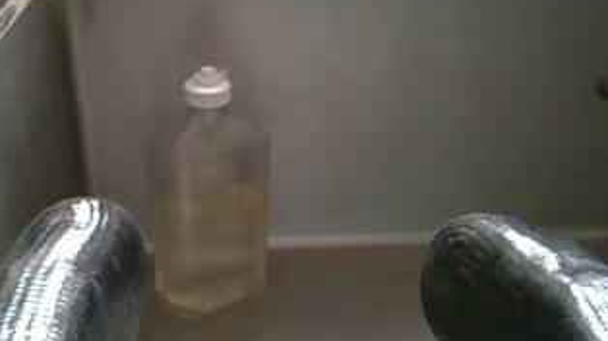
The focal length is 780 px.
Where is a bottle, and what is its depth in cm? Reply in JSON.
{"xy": [208, 196], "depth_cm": 50.9}
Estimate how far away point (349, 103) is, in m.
0.560
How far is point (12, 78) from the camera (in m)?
0.391
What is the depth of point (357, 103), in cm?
56.0
